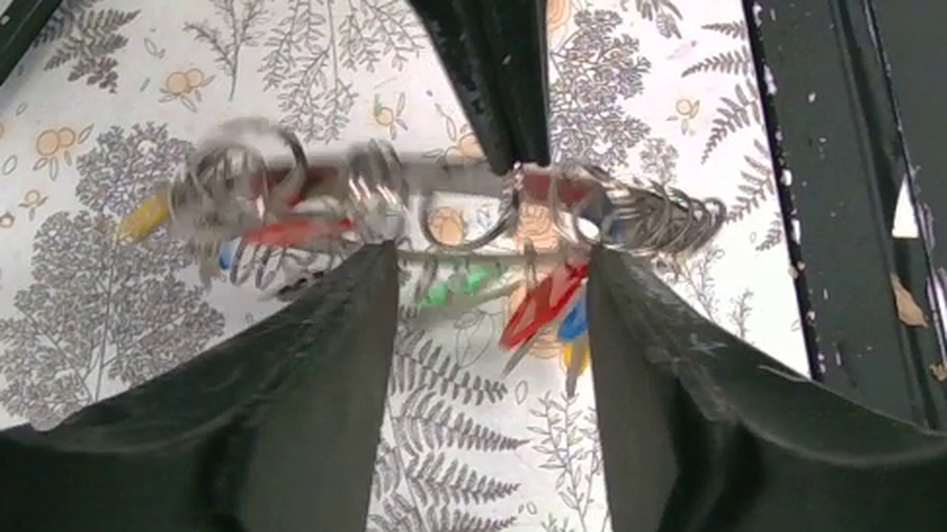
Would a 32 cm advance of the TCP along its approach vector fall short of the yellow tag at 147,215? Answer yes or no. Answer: No
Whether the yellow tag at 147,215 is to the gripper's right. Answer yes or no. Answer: No
